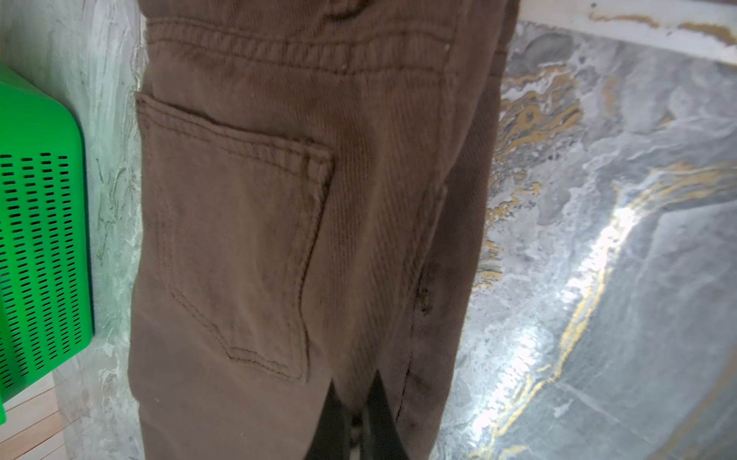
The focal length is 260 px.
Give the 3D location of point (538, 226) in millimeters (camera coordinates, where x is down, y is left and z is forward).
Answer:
(1, -79, 109)

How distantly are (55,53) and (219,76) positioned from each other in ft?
0.948

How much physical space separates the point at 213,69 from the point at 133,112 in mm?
160

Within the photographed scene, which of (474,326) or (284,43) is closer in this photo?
(284,43)

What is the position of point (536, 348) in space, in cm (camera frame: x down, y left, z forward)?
(5.3, -8.5, 11.9)

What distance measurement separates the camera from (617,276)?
10.1 cm

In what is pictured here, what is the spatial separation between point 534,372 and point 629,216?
0.074 m

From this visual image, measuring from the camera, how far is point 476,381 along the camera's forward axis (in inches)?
5.26

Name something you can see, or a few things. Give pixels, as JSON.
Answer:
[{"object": "back pocket", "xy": [239, 246]}]

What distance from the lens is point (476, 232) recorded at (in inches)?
4.40

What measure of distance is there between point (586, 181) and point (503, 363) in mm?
86

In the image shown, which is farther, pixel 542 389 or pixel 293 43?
pixel 542 389

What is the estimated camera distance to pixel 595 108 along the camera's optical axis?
0.310 feet

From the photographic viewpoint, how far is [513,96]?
10.4cm

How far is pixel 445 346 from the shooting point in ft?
0.402

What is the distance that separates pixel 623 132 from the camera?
0.093 metres

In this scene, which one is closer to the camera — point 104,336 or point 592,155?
point 592,155

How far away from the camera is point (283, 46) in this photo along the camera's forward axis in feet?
0.319
